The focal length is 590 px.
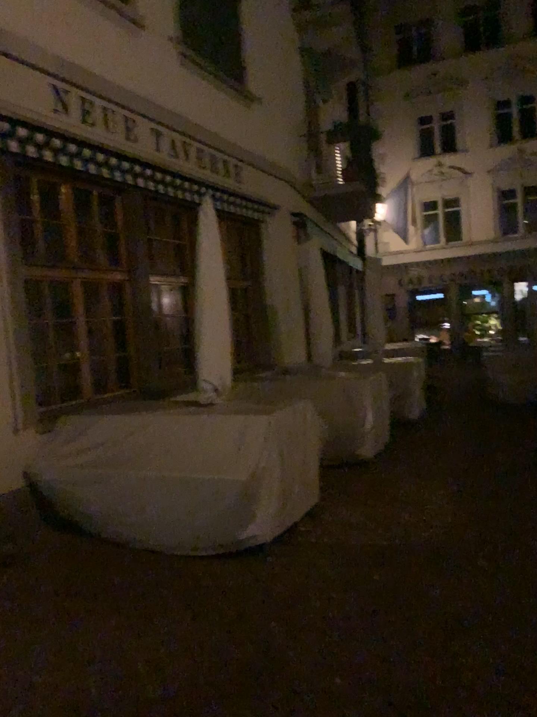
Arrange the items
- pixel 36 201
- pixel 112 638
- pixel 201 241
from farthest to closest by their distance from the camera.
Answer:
1. pixel 36 201
2. pixel 201 241
3. pixel 112 638

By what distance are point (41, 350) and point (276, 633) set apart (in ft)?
9.15

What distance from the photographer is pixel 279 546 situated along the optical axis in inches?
157

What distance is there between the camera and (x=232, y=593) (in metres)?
3.32

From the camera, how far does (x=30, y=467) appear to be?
4289 mm

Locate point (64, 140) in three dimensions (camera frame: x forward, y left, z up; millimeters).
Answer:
(4590, 1566, 1623)

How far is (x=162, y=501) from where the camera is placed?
3754 millimetres

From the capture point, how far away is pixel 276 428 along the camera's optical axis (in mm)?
4008

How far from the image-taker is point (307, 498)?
455 cm

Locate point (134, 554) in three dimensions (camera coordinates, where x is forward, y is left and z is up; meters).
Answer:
(3.89, 0.87, -1.33)

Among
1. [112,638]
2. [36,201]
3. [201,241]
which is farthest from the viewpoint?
[36,201]

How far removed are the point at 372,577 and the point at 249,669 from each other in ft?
3.75

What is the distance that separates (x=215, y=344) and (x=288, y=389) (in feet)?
2.64

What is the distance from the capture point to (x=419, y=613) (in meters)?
3.09

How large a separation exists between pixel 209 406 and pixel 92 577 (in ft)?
4.37

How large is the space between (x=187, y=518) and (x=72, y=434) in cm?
119

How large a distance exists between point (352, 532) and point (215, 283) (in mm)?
2029

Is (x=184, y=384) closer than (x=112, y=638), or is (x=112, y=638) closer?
(x=112, y=638)

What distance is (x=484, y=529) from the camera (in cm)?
423

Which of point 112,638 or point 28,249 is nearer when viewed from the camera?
point 112,638

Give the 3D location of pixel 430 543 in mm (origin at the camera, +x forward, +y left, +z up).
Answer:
(4000, -1099, -1294)

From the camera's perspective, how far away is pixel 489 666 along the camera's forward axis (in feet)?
8.64
